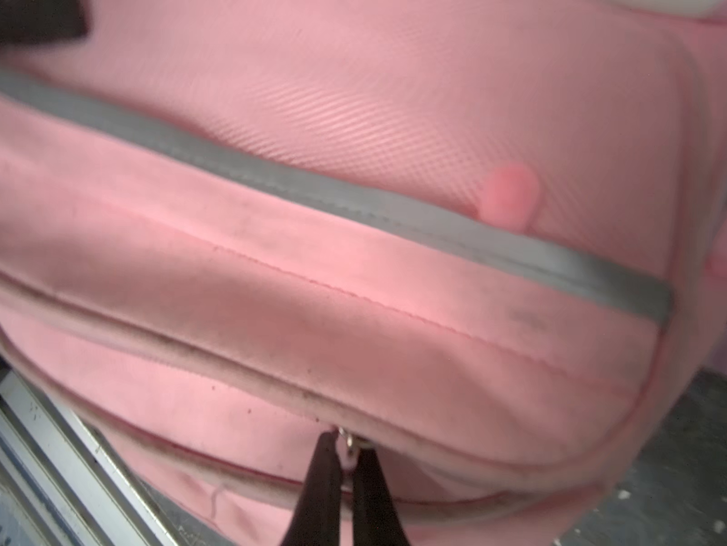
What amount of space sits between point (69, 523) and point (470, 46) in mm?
369

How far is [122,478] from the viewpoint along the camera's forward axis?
8.54 inches

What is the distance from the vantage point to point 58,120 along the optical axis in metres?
0.073

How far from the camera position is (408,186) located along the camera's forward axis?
74 mm

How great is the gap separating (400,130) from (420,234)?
24 millimetres

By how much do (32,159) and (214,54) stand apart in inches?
2.10

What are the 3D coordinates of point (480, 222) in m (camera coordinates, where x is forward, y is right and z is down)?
(0.072, 0.027, -0.011)

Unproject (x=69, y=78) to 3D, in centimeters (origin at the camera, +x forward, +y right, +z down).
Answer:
(7.4, -7.6, -4.7)

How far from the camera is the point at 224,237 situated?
7.9 cm

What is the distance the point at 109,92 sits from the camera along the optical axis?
7.5 cm

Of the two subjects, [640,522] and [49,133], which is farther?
[640,522]

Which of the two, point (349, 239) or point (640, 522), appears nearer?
point (349, 239)

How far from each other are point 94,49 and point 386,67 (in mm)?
77

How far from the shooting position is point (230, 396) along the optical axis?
0.293 ft

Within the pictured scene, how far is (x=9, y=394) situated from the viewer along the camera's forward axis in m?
0.225

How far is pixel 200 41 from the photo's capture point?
0.082 m

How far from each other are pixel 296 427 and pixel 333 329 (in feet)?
0.102

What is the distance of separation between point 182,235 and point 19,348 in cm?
6.8

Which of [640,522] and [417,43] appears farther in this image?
[640,522]

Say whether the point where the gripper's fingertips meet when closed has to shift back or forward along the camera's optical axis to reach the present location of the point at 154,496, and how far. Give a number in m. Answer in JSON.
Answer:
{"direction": "forward", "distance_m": 0.121}

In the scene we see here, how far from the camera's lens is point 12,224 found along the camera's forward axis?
0.246 feet

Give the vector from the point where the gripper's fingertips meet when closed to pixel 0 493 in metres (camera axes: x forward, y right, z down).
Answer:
(0.127, -0.278, 0.111)

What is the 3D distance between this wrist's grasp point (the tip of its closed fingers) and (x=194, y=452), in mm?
47

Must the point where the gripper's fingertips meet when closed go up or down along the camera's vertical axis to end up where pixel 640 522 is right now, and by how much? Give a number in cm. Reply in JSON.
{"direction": "down", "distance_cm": 8.7}

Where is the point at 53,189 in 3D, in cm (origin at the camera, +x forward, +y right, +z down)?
(7.4, -8.0, -2.0)
